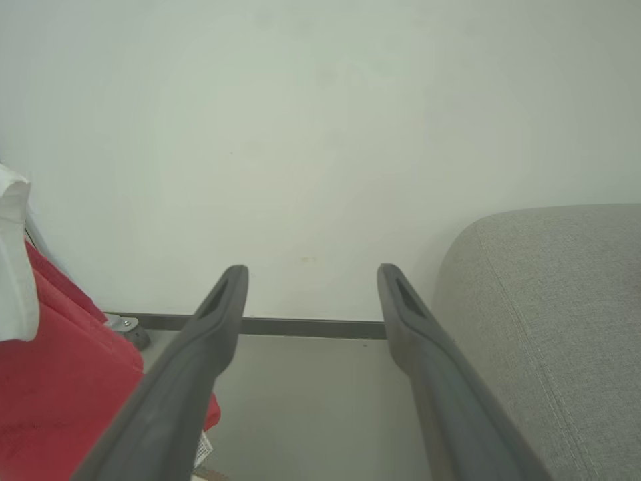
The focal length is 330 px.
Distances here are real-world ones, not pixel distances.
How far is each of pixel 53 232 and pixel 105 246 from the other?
13.5 centimetres

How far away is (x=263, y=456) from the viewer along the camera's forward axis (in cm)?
52.6

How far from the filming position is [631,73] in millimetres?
426

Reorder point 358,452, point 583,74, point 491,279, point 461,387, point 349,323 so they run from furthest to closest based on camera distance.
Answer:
point 349,323 → point 358,452 → point 583,74 → point 491,279 → point 461,387

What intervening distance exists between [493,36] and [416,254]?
344 mm

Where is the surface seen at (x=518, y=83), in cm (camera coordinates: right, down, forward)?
(27.5, -21.8, 46.1)

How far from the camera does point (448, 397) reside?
6.6cm

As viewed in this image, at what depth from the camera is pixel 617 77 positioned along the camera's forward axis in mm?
432

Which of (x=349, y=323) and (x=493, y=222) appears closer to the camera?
(x=493, y=222)

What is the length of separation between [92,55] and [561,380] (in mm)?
767

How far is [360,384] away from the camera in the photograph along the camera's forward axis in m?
0.629

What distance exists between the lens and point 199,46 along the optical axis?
0.520 metres

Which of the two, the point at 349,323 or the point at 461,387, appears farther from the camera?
the point at 349,323

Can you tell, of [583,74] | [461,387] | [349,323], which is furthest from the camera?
[349,323]

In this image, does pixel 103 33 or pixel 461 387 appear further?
pixel 103 33

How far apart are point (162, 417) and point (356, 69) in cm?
52.4

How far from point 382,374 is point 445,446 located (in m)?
0.637

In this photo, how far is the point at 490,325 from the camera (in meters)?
0.329

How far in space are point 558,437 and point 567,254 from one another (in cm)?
20.7

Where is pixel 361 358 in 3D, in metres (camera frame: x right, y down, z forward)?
(0.088, 0.254, 0.687)

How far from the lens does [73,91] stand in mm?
591

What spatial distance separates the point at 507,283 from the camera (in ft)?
1.126

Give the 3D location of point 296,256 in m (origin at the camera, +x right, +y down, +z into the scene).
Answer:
(-0.049, 0.032, 0.664)
